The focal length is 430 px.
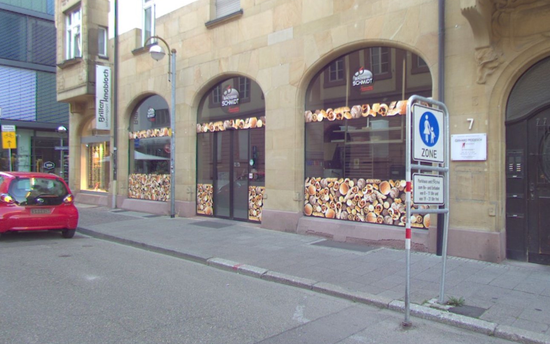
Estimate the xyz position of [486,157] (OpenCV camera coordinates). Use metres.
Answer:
(3.20, -0.21, 6.23)

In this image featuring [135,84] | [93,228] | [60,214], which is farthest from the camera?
[135,84]

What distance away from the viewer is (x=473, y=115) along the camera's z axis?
20.8 feet

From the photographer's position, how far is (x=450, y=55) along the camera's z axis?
661cm

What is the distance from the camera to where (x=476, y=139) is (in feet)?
20.8

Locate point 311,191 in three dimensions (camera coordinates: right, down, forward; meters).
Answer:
(0.78, 0.40, 9.01)

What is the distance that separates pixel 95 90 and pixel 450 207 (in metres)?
13.6

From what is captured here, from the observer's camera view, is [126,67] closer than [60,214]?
No

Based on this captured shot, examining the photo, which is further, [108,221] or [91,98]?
[91,98]

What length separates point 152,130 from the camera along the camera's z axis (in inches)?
547

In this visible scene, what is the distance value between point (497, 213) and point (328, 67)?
14.9 ft

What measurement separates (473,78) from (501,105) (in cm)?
58

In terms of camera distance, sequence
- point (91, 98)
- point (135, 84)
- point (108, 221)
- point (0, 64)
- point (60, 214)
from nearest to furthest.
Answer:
point (60, 214)
point (108, 221)
point (135, 84)
point (91, 98)
point (0, 64)

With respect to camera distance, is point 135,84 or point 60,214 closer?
point 60,214

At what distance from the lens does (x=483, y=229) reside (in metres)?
6.29

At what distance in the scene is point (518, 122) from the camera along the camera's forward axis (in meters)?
6.11

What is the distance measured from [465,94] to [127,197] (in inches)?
467

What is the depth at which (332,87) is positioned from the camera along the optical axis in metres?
12.1

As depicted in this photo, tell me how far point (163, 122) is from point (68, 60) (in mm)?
3853

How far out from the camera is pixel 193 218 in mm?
11910

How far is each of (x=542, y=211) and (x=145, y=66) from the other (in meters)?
11.8

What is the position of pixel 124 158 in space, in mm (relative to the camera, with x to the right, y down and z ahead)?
(-5092, -450, 15007)

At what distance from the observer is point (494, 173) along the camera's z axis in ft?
20.2
